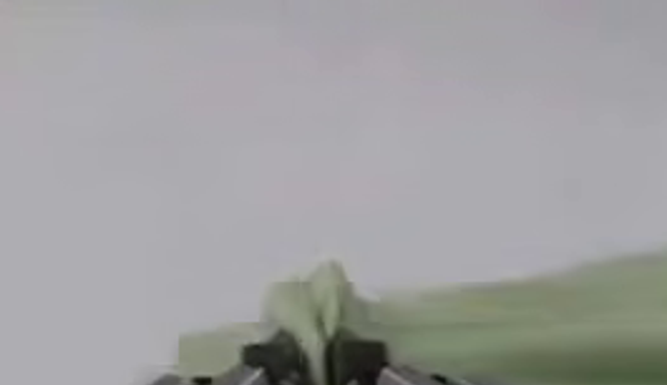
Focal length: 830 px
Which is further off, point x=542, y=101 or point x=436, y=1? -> I'd go with point x=436, y=1.
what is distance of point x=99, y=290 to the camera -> About 0.331 m from the camera.
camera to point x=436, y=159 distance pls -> Looks like 0.429 m.
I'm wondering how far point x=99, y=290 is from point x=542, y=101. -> Around 0.277 m.
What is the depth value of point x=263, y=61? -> Around 0.506 m.
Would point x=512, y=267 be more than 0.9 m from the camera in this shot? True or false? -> false
